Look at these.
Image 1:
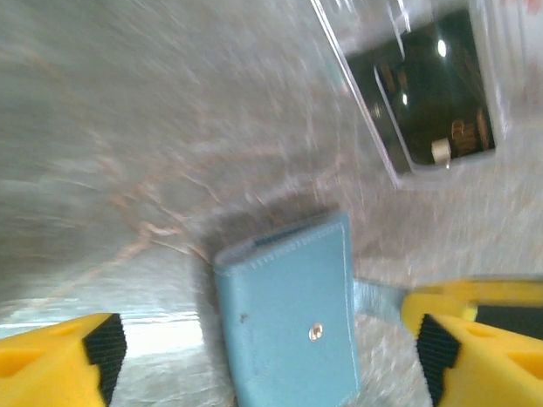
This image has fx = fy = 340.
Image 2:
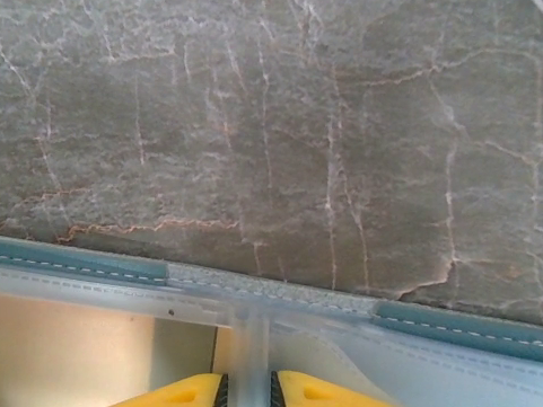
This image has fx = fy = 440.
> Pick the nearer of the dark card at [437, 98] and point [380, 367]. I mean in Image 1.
The dark card at [437, 98]
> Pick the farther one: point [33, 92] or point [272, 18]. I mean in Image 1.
Point [272, 18]
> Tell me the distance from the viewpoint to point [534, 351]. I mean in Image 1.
7.0 centimeters
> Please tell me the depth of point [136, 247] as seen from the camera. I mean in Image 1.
12.5 centimeters
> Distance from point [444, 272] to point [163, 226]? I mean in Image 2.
5.6 centimeters
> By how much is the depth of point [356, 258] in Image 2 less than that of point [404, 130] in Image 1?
10.5 centimeters
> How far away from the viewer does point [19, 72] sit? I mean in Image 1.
9.6 centimeters
